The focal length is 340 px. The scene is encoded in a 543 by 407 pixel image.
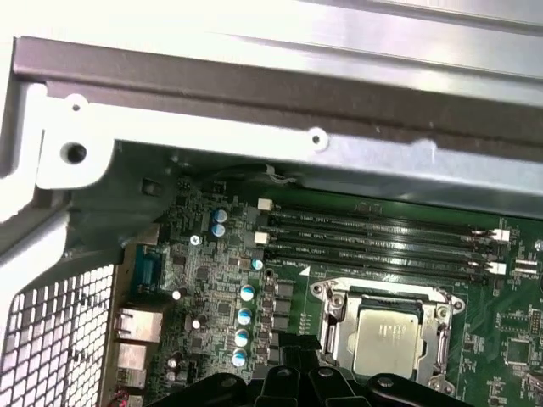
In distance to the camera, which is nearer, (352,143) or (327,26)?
(352,143)

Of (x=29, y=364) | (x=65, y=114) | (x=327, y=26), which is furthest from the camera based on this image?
(x=327, y=26)

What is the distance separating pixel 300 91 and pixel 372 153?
20 mm

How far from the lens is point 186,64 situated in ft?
0.23

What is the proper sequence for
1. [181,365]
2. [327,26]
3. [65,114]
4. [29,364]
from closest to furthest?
[65,114] → [29,364] → [181,365] → [327,26]

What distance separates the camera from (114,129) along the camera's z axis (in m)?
0.07

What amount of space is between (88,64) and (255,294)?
0.568ft

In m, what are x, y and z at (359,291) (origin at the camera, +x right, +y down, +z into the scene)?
(0.058, 0.054, 0.217)

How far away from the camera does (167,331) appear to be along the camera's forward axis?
21.5cm

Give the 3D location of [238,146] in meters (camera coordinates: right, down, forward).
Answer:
(-0.007, -0.013, 0.070)

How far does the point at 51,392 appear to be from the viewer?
135 mm

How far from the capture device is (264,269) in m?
0.22

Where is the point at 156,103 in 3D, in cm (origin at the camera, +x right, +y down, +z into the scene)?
(-2.4, -2.2, 6.9)

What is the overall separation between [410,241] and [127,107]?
0.20 m

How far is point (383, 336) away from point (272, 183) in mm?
119

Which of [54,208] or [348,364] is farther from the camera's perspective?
[348,364]

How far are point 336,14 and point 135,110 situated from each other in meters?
0.22

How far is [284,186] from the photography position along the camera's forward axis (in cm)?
21.3

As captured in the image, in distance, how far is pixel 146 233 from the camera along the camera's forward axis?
19.1cm

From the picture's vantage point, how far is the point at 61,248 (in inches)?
3.36

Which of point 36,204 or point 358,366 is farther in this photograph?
point 358,366

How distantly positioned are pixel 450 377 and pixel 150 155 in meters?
0.23

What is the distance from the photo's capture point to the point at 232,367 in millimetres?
215
